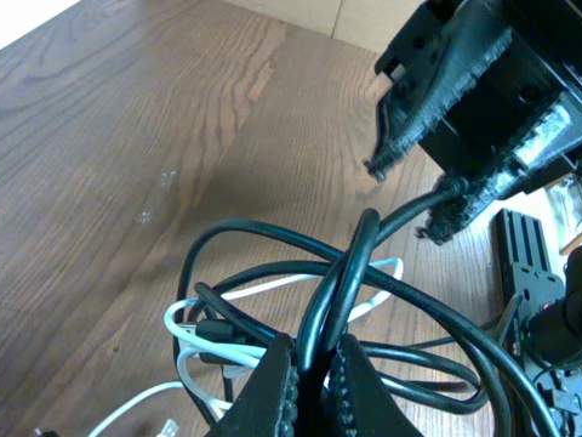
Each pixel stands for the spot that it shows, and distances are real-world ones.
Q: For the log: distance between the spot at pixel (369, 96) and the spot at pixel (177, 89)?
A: Approx. 320 millimetres
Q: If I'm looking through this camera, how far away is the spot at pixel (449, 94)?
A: Approx. 135 millimetres
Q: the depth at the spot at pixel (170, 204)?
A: Approx. 463 millimetres
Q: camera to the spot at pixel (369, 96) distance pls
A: Approx. 687 millimetres
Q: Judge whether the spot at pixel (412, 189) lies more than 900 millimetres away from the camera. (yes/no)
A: No
